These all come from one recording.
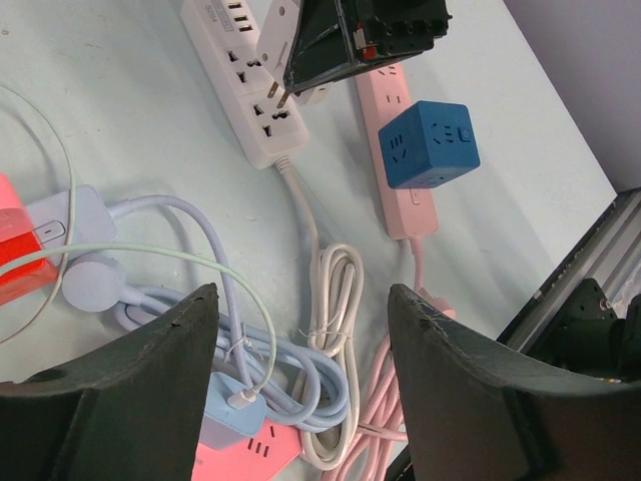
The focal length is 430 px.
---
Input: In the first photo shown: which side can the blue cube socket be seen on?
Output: right
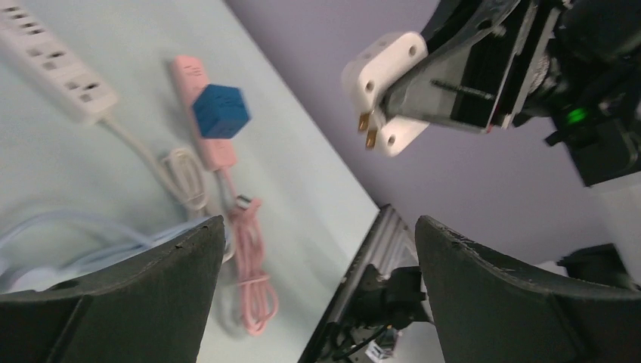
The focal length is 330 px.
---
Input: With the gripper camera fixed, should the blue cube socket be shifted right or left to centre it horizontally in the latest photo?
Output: right
